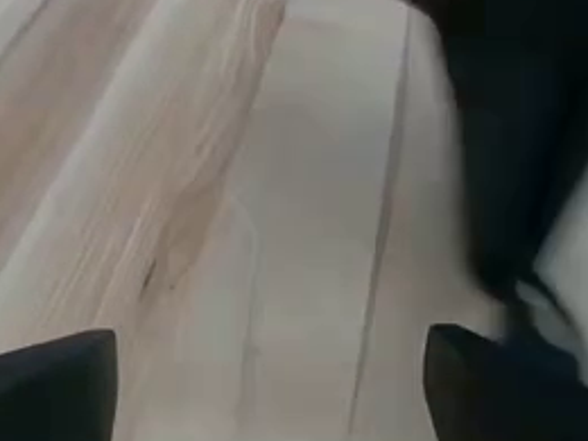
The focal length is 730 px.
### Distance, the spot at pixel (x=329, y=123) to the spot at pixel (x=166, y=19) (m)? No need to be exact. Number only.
0.07

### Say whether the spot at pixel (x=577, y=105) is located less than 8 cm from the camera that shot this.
no

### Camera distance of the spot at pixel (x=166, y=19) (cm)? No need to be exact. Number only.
25

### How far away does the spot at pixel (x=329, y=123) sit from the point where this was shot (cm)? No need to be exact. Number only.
23

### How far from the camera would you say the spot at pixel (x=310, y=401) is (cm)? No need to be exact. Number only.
17

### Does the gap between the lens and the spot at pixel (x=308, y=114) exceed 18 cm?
yes

